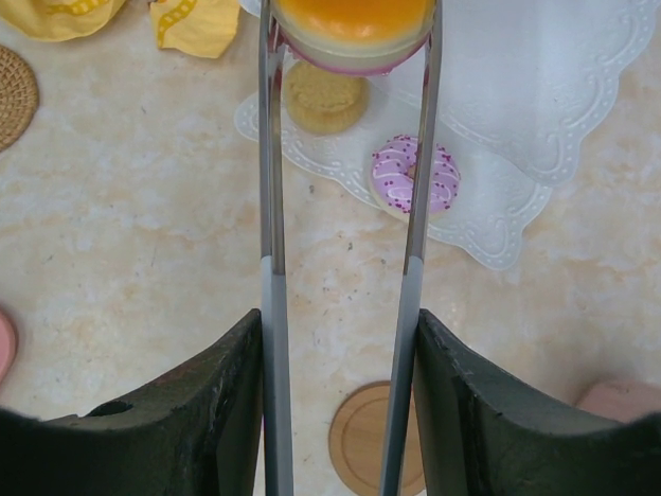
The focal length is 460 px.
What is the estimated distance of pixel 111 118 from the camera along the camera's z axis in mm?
393

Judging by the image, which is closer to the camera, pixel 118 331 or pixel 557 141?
pixel 557 141

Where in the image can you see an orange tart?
[353, 22]

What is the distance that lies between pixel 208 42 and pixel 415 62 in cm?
17.0

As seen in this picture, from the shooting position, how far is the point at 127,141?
1.282 ft

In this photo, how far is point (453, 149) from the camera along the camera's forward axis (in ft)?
1.199

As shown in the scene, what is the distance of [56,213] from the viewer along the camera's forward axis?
388 millimetres

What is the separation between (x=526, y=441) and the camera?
51mm

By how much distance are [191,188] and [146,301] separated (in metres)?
0.099

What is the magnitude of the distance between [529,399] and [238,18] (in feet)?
1.256

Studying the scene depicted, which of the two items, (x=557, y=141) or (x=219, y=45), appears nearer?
(x=557, y=141)

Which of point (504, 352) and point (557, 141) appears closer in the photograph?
point (557, 141)

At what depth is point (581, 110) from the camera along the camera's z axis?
0.227 metres

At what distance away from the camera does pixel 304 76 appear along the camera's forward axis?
0.345m

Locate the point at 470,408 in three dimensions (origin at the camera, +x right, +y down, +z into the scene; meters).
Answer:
(0.023, 0.027, 0.075)

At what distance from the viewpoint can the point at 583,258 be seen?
1.187 ft

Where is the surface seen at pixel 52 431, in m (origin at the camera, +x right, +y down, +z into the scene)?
(-0.025, 0.017, 0.042)

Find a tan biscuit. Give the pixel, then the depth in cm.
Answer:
(327, 98), 34.4 cm

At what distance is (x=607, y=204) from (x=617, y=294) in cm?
7.4

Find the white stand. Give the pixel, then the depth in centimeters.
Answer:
(563,81), 23.3 centimeters

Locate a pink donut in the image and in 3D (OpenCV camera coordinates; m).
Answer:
(393, 179), at (0.045, -0.049, 0.327)
